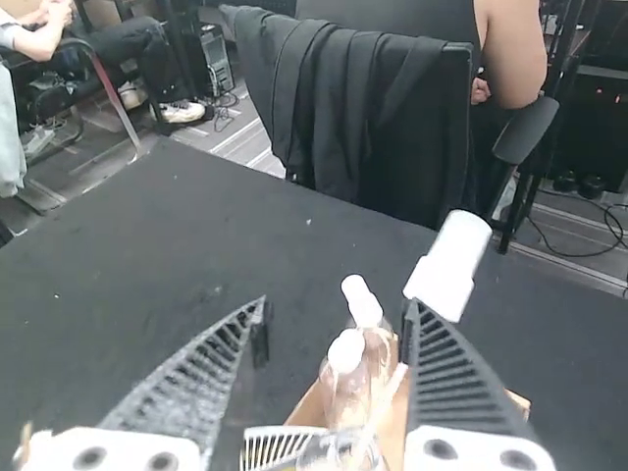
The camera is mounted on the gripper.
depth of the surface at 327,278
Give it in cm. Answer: 50
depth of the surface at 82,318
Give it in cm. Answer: 50
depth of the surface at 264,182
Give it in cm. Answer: 63
